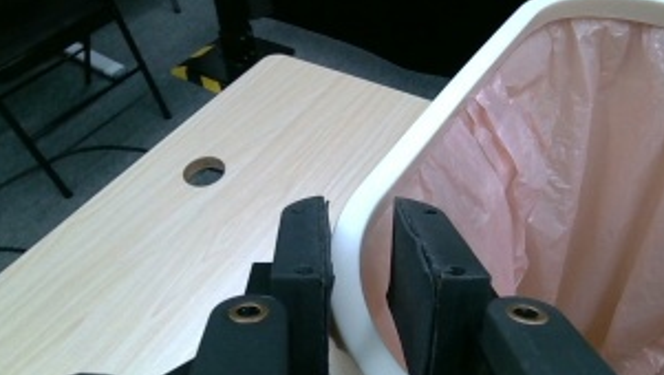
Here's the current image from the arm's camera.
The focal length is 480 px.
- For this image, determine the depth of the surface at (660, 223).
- 18.6 cm
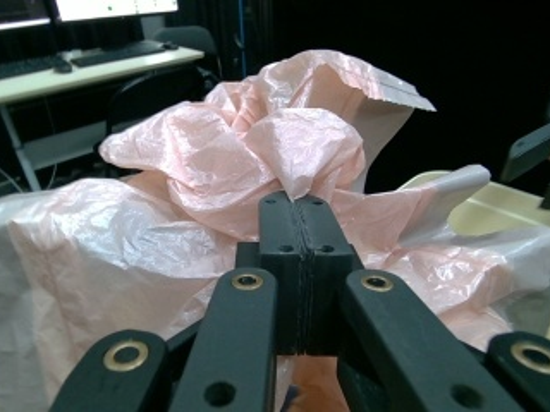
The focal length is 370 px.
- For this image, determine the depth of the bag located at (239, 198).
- 12.7 cm
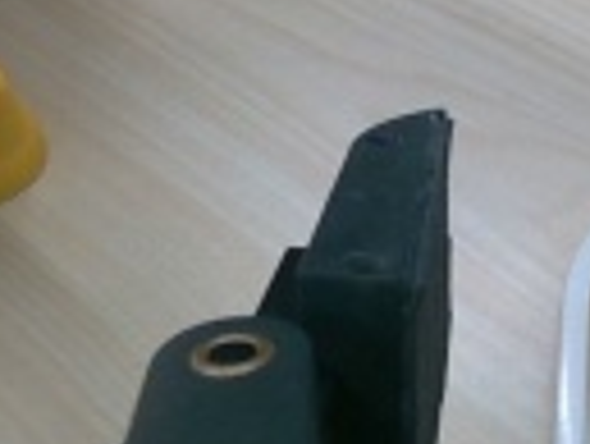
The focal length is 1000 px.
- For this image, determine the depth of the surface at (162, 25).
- 32.2 cm
